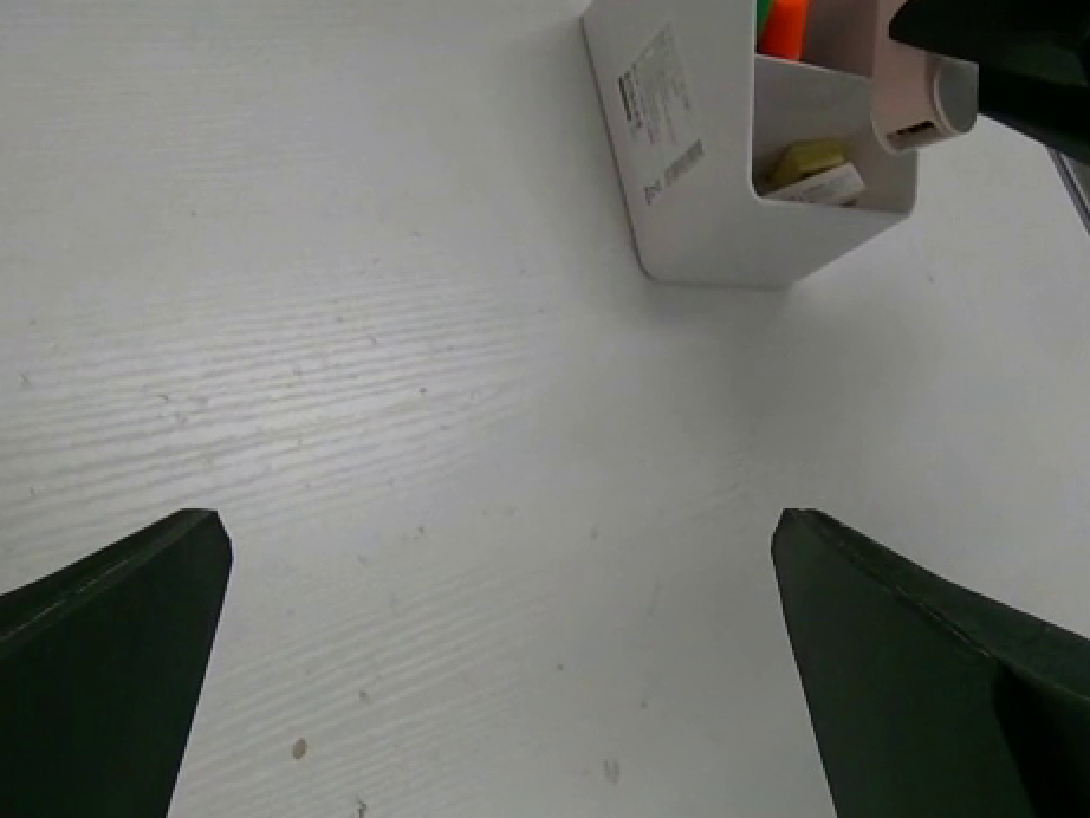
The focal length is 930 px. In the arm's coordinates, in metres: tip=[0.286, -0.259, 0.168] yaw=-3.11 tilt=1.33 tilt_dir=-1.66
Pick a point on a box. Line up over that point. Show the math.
Box: at (698, 107)
Spot straight below the gripper: (278, 667)
Offset right in the picture ≈ 0.124 m
Offset up in the picture ≈ 0.212 m
Picture right, in the arm's axes = (cos(yaw), sin(yaw)) = (cos(-3.11), sin(-3.11)) = (-1.000, -0.032)
Picture up, in the arm's axes = (-sin(yaw), cos(yaw)) = (0.032, -1.000)
Move = offset right × picture right + offset up × picture up = 0.124 × (-1.000, -0.032) + 0.212 × (0.032, -1.000) = (-0.117, -0.216) m
New position = tip + move = (0.286, -0.259) + (-0.117, -0.216) = (0.169, -0.475) m
Distance to move = √((-0.117)² + (-0.216)²) = 0.246 m
Lined up before moving (within 0.02 m)? 0.246 ≥ 0.02, so no
